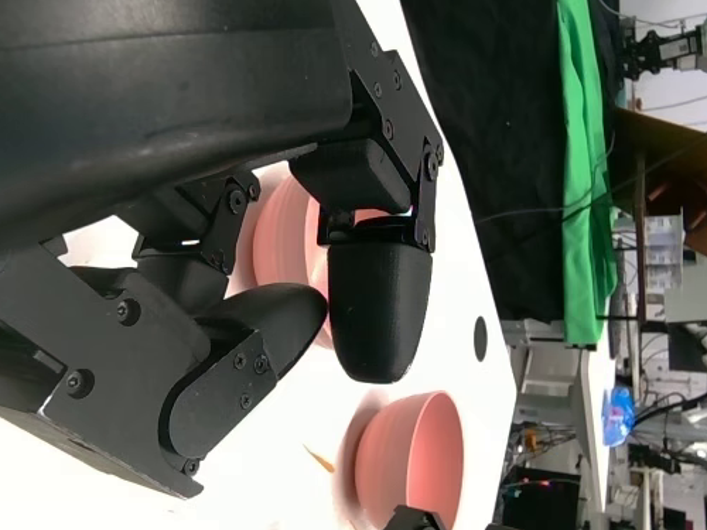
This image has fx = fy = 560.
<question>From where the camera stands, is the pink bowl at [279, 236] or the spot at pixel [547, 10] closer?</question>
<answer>the pink bowl at [279, 236]</answer>
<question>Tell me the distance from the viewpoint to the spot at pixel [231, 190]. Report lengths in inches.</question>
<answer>~5.3 inches</answer>
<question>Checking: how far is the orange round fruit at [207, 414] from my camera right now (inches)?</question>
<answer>not in the image</answer>
